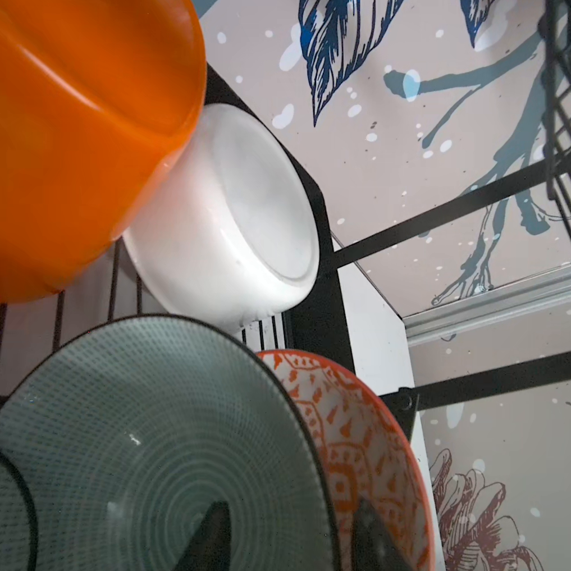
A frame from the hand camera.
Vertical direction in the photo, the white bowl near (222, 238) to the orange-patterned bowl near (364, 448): down.
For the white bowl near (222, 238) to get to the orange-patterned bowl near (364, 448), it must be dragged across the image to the right.
